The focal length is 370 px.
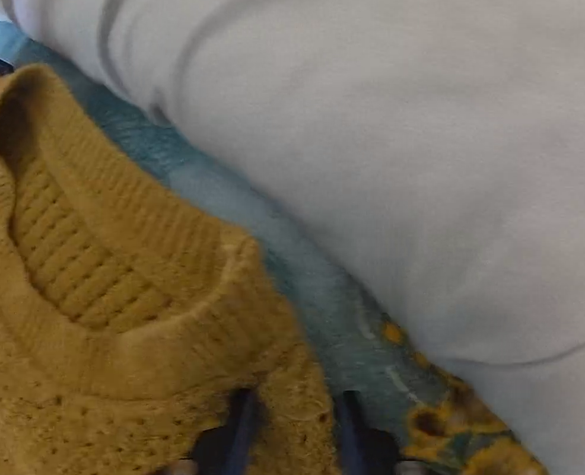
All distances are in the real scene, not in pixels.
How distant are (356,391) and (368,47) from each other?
0.09m

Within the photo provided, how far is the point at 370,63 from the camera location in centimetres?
7.5

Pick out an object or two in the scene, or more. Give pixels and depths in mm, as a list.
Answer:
- pale blue duvet (404, 95): 74 mm
- neckline (89, 255): 101 mm

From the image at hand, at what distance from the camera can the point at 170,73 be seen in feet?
0.31

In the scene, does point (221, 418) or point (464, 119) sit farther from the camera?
point (221, 418)

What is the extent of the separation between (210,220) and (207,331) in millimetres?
33

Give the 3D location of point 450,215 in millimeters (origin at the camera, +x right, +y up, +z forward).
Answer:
(33, 6, 72)

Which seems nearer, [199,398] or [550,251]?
[550,251]

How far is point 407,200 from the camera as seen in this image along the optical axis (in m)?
0.07

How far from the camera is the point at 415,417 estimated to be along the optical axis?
0.10 meters

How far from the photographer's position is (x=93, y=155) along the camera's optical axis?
4.29 inches

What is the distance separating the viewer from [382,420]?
100 mm

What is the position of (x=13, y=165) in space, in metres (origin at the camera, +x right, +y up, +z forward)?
(-0.106, 0.033, 0.108)

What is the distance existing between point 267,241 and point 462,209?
0.196ft

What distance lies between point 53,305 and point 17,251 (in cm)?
2.7

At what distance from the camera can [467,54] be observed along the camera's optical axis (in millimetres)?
67

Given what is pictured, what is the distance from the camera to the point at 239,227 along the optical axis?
0.10m
